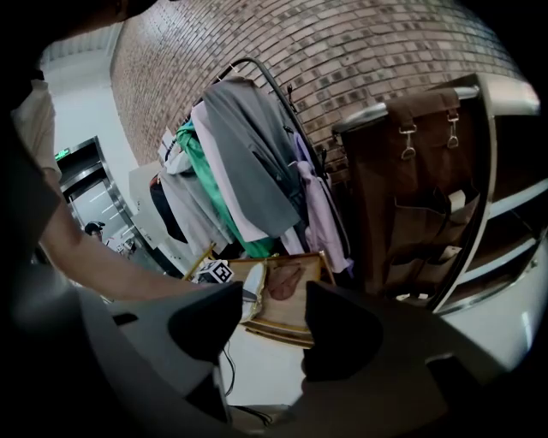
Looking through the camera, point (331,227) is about 40.8 centimetres away.
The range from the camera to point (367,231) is 29.2 centimetres.
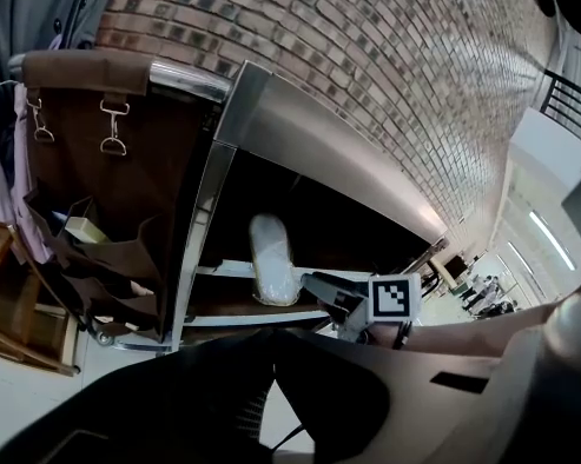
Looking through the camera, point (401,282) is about 22.8 centimetres away.
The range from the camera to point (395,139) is 80.8 centimetres.
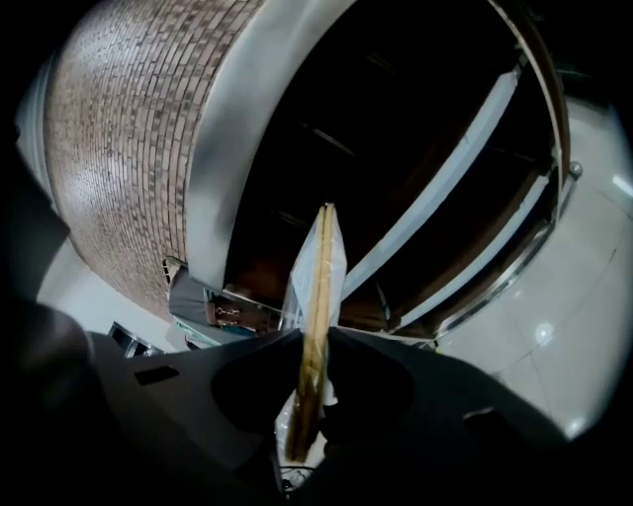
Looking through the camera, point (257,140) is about 12.3 centimetres away.
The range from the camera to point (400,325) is 42.7 centimetres.
